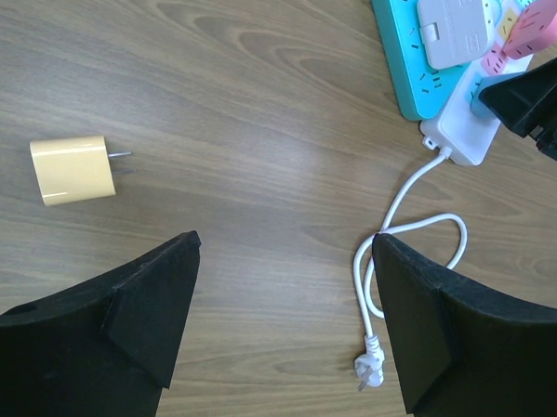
Suppose the pink plug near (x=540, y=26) is moved to where the power strip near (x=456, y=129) now sits. Which way does it go in the image, right or left?
A: right
B: left
B
Which side of the power strip, right or left as the camera sees it, would you poke so that it slides closer to the pink plug?
A: right
B: left
B
